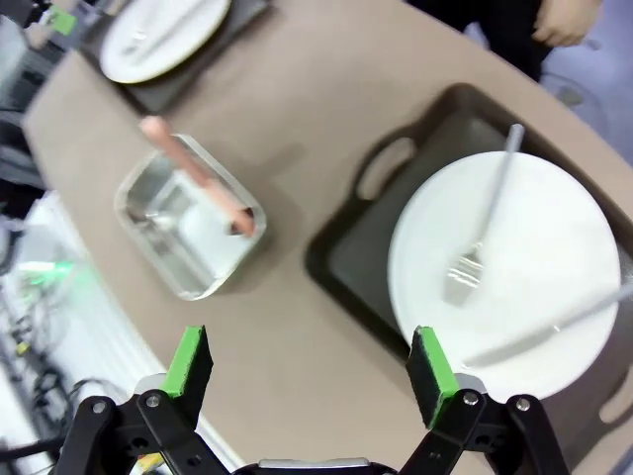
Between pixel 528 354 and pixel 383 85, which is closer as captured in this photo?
pixel 528 354

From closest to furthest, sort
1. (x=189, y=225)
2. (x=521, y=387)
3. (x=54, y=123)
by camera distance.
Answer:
(x=521, y=387) < (x=189, y=225) < (x=54, y=123)

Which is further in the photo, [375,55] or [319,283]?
[375,55]

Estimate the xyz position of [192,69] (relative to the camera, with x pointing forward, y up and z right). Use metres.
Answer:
(0.472, 0.262, -0.188)

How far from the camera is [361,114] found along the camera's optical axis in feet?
1.344

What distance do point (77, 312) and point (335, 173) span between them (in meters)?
0.632

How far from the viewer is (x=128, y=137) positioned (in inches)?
19.34

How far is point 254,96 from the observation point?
446 mm

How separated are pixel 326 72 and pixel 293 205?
0.183 meters

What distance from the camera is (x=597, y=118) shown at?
1.085 metres

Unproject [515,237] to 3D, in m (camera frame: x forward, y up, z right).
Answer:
(0.334, 0.007, 0.205)

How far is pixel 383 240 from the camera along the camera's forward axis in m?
0.379

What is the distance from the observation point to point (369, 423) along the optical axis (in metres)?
0.351

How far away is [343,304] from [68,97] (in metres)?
0.668

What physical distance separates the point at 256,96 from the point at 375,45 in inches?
6.82

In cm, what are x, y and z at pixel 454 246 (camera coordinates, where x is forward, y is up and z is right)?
(34.8, -0.2, 13.9)

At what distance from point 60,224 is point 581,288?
3.178 feet

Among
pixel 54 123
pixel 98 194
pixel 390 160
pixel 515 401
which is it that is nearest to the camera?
pixel 515 401

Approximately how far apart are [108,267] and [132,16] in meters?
0.477

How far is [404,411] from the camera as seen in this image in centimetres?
34.6

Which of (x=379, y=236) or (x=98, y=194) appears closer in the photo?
(x=379, y=236)

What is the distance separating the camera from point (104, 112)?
51.7 centimetres

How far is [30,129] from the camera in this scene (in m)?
0.583
